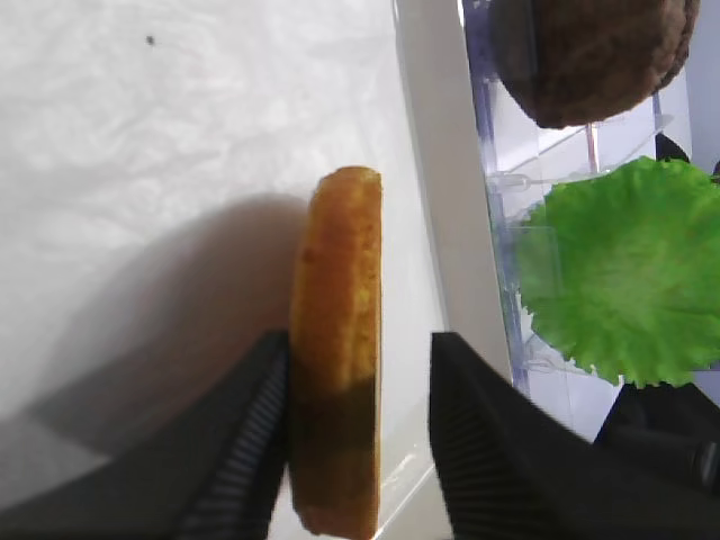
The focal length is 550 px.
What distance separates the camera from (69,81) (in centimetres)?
12.8

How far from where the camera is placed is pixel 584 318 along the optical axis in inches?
11.67

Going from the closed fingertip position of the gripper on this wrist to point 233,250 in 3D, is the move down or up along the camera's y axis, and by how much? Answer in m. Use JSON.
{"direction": "up", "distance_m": 0.026}

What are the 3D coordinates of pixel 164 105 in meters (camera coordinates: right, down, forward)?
(-0.052, -0.036, 0.146)

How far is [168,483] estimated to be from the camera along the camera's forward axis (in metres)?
0.06

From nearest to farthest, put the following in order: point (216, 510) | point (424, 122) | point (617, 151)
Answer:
point (216, 510) → point (424, 122) → point (617, 151)

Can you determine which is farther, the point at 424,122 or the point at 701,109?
the point at 701,109

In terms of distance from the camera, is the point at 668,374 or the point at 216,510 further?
the point at 668,374

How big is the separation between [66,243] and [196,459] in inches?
3.17

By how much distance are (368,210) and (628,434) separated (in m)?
0.44

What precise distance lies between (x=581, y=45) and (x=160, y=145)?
0.18 m

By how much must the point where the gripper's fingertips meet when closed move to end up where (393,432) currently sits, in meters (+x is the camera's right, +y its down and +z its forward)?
(0.012, 0.050, 0.107)

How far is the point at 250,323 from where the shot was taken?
0.556 ft

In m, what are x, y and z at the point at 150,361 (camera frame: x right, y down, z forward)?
(-0.055, 0.031, 0.145)

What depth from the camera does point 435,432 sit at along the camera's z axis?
11.3 centimetres

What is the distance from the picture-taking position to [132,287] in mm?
141

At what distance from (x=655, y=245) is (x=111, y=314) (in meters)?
0.26

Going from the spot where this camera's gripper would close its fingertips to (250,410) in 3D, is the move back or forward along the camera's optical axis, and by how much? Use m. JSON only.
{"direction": "back", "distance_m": 0.037}

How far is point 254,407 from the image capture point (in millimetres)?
86

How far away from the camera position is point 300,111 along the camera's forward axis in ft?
0.60

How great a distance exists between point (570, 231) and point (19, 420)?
251 millimetres

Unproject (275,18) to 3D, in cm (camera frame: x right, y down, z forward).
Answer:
(-2.7, -7.0, 17.3)

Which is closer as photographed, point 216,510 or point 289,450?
point 216,510

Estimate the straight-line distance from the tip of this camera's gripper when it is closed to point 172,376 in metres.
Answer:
0.06

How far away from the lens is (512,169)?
304 millimetres

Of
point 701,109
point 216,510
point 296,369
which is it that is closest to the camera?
point 216,510

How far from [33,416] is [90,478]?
0.243ft
